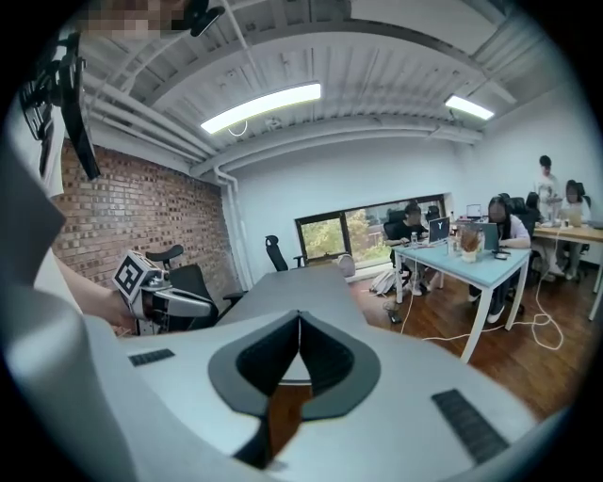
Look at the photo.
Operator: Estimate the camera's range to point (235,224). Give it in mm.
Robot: 2381 mm
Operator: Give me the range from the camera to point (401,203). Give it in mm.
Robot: 2515 mm
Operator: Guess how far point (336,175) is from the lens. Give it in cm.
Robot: 239 cm
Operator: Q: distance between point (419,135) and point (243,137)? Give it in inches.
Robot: 120 in
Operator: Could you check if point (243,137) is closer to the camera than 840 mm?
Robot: no
